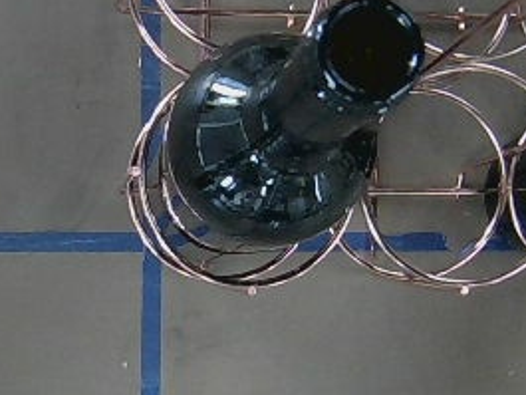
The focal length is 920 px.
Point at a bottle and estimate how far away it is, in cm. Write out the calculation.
Position in the image: (270, 128)
Edge pixels: (200, 66), (374, 151)
Size in the image = sqrt((374 - 200)^2 + (151 - 66)^2) = 194 px
True size ≈ 6.3 cm
Distance = focal length * true size / size in the image = 920 * 6.3 / 194 = 29.9 cm
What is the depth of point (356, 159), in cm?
29.4
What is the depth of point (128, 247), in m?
0.464
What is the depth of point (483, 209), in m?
0.473
